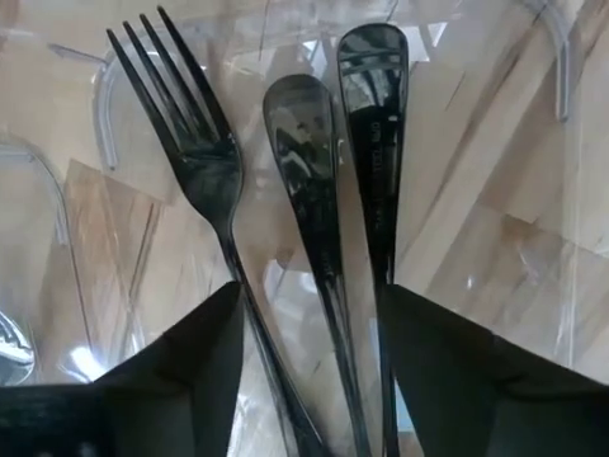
**Which side of the dark-handled utensil at (297, 103), left or right in the camera view, faces away from the dark utensil at (202, 150)?**
Right.

**After a 180-degree roll of the camera about its lens axis, is the dark utensil at (202, 150) pictured to the right or left of the dark-handled utensil at (297, 103)?**
Right.

**Suppose two grippers wait at opposite side edges of the image. Which one, right or left, has the shorter reach to the plain silver fork at (6, 347)?**
Left.

**If the gripper must move toward the plain silver fork at (6, 347), should it shift left or right in the camera image?**
Left.

